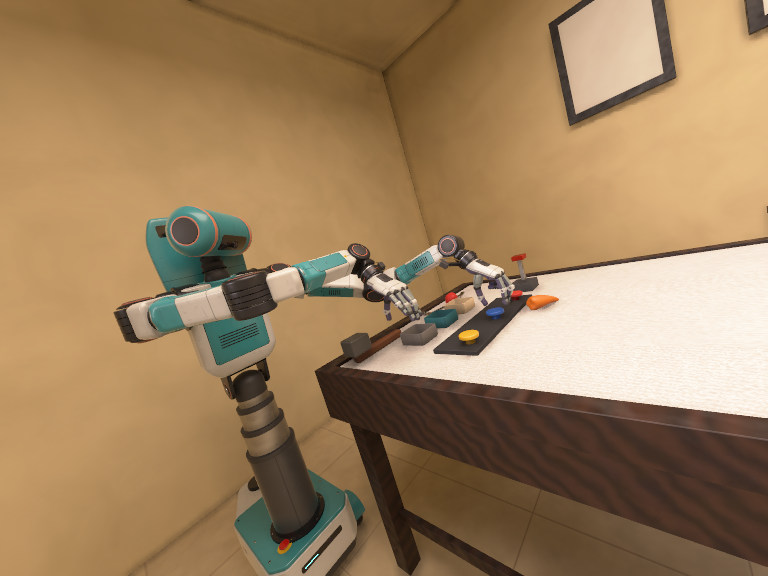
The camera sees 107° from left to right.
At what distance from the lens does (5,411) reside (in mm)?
1095

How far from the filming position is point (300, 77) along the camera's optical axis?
226.0 cm

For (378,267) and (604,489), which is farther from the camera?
(378,267)

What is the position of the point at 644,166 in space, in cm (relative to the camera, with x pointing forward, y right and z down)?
(192.5, 176.0, -82.1)

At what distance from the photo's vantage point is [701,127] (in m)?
1.719

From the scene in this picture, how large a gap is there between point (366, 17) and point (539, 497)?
3.241m

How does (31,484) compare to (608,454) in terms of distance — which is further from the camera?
(31,484)

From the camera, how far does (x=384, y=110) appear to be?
2.952m

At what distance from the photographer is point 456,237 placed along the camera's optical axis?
893mm

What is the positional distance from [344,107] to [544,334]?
2650 millimetres

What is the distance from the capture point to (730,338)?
18.75 inches

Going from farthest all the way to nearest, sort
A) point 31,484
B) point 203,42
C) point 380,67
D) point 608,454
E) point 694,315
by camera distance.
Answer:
point 380,67 > point 203,42 > point 31,484 > point 694,315 > point 608,454

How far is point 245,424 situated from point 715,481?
1.053m

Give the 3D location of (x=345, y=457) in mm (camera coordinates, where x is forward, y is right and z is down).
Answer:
(1612, -218, 959)

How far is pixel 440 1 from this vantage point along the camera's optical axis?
2319 mm

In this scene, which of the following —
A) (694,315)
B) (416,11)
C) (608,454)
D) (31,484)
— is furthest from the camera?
(416,11)

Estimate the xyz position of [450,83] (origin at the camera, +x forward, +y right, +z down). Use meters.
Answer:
(2.586, 0.604, -1.856)

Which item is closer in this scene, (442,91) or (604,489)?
(604,489)

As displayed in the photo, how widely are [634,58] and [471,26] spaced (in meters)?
1.253

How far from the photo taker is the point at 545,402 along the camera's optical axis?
0.442m

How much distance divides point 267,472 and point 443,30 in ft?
11.103

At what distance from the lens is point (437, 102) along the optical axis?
2.712 meters

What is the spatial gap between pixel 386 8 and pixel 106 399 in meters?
3.124
